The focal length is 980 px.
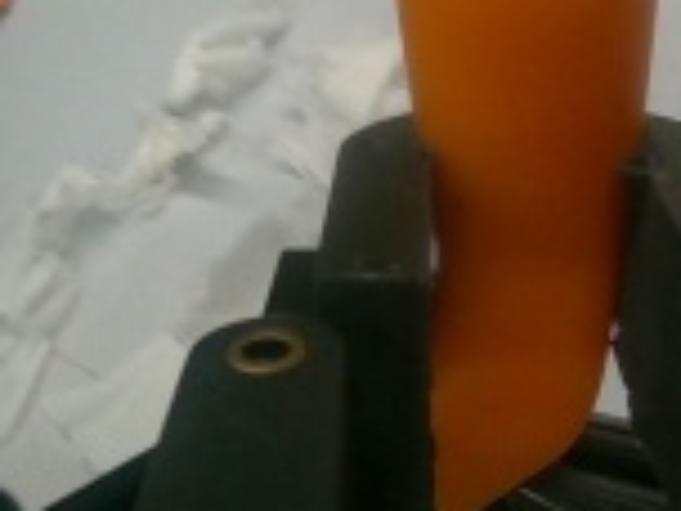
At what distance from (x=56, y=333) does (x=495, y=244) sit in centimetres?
26.6

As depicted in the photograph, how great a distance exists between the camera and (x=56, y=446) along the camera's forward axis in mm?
311

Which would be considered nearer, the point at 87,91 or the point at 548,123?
the point at 548,123

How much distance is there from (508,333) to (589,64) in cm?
2.8

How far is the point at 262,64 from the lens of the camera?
1.166 ft

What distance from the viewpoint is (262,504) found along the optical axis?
5.9cm

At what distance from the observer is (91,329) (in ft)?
1.079

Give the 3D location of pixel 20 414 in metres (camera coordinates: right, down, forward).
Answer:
(-0.099, 0.049, 0.323)

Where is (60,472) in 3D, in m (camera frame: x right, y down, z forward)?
(-0.081, 0.062, 0.303)

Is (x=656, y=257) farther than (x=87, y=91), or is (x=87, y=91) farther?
(x=87, y=91)

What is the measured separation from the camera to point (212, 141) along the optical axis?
348 millimetres

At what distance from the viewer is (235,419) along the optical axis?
66 millimetres

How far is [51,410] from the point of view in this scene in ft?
1.040

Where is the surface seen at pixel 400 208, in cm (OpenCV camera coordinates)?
(0.5, -0.4, 8.4)

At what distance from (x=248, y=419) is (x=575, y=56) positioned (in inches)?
1.65

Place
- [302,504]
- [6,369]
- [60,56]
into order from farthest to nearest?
[60,56] → [6,369] → [302,504]

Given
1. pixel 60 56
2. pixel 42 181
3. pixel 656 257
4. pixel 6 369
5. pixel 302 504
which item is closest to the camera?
pixel 302 504

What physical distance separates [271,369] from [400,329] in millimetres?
11

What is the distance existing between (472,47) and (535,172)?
0.013m

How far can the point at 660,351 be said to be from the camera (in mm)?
85

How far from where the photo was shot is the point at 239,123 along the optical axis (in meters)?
0.347

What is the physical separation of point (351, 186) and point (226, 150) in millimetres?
259
